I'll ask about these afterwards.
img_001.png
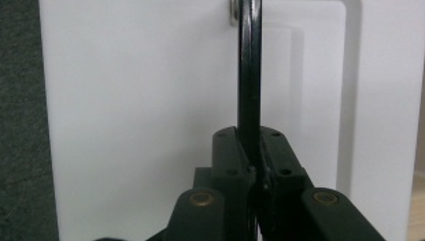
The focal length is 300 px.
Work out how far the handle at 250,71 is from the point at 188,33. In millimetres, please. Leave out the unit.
93
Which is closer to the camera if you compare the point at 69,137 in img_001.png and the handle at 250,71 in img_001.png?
handle at 250,71 in img_001.png
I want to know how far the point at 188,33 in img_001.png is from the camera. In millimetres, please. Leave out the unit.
176
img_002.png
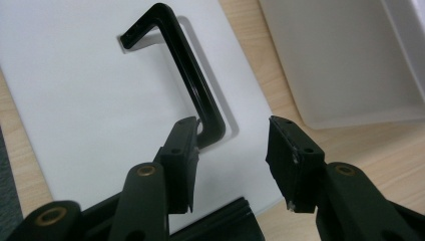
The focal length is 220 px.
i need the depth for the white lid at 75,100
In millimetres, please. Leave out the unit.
164
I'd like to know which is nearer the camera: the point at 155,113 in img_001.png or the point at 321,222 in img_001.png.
point at 321,222 in img_001.png
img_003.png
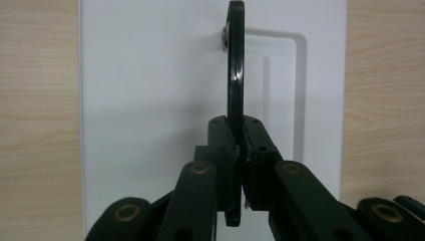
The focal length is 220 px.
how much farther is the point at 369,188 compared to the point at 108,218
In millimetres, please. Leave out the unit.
299
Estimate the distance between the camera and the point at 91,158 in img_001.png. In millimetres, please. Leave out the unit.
178
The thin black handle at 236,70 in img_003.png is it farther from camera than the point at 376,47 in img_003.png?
No.
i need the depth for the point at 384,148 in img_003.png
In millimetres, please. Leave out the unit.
354
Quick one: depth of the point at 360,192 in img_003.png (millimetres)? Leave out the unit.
351
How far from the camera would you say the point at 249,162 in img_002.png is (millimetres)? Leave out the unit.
177
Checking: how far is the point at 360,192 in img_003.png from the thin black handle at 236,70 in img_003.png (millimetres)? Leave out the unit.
370
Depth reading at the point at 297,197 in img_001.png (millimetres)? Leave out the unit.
78
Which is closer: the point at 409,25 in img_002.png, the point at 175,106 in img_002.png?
point at 409,25 in img_002.png
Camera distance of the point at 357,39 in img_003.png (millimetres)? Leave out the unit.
323
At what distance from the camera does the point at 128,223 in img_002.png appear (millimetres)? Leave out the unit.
51
